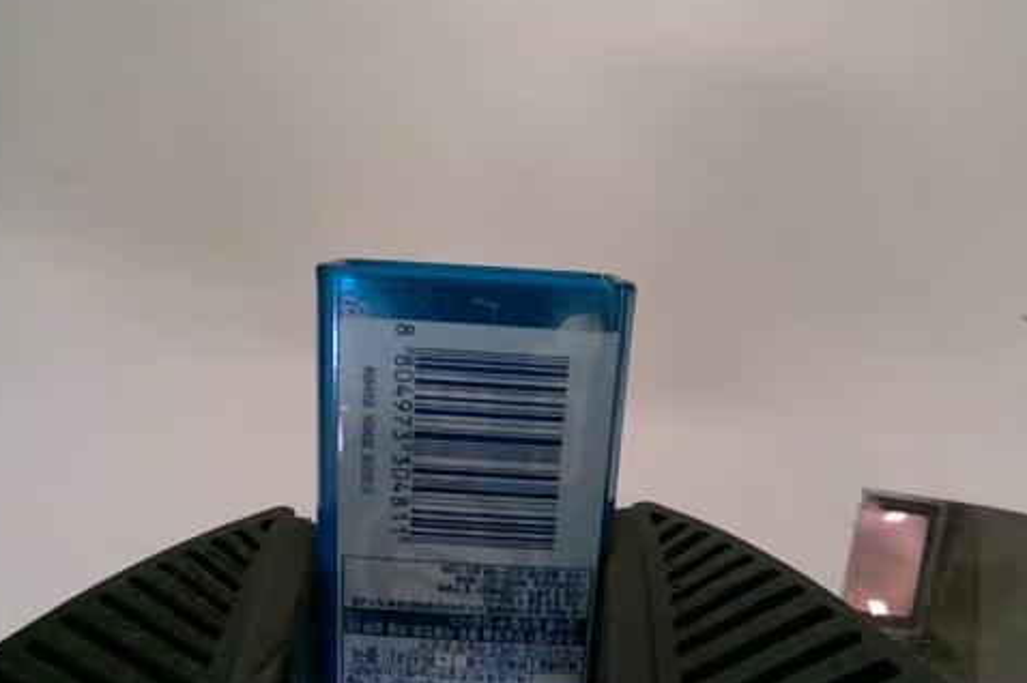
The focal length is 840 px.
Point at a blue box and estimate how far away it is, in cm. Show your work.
Pixel: (473, 660)
Edges: (319, 533), (604, 551)
Size in the image = sqrt((604 - 319)**2 + (551 - 533)**2) = 286 px
Actual size ~ 3.8 cm
Depth = focal length * actual size / size in the image = 840 * 3.8 / 286 = 11.2 cm
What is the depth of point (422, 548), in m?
0.11
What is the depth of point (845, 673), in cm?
8.5
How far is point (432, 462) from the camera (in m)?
0.11
